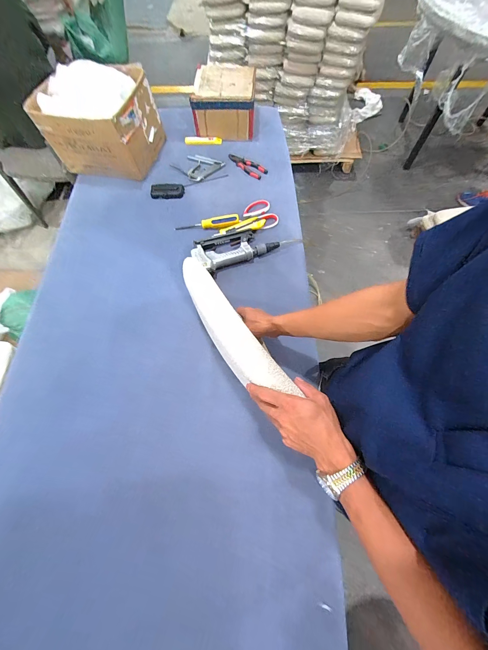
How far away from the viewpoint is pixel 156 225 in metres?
0.79

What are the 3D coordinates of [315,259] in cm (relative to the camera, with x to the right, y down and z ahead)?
(47.2, -43.3, 167.8)

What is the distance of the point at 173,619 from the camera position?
16.80 inches

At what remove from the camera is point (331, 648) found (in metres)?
0.42

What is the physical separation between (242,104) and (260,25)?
94.9 cm

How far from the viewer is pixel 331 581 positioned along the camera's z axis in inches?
18.23

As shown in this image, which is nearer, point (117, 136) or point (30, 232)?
point (117, 136)

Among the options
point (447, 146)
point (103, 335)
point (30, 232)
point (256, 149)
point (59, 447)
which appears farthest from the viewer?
point (447, 146)

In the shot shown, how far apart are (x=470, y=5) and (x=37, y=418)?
246.3 centimetres

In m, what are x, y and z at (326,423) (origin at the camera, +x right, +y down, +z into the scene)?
(0.115, 0.137, 0.353)

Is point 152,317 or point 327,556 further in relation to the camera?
point 152,317

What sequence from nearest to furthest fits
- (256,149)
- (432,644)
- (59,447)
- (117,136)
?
(432,644)
(59,447)
(117,136)
(256,149)

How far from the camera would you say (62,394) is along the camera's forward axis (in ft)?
2.01

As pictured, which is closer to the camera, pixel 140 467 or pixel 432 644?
pixel 432 644

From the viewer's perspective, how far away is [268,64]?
56.97 inches

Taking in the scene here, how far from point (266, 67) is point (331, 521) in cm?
210.5

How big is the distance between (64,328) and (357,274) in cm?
155.2

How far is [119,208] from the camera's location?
814 millimetres

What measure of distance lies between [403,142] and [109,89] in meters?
2.16

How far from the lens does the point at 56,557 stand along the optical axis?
17.79 inches

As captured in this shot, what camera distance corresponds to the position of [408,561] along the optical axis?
26.7cm

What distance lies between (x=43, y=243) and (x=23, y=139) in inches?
23.86

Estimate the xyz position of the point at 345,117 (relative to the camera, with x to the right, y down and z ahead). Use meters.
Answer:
(0.676, -1.380, 1.689)
